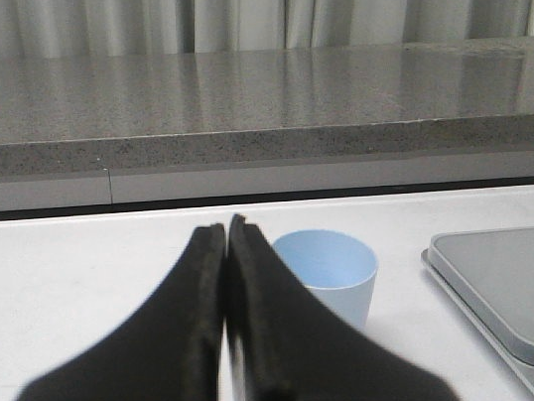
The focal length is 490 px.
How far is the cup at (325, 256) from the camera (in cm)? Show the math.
Actual size ≈ 7.2 cm
Opposite edges: (298, 231), (370, 298)
Apparent size = sqrt((370 - 298)^2 + (298 - 231)^2) = 98 px
Depth = focal length * actual size / apparent size = 490 * 7.2 / 98 = 36.0 cm
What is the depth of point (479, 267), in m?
0.403
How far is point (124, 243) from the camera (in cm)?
52.3
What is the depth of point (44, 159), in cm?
56.4
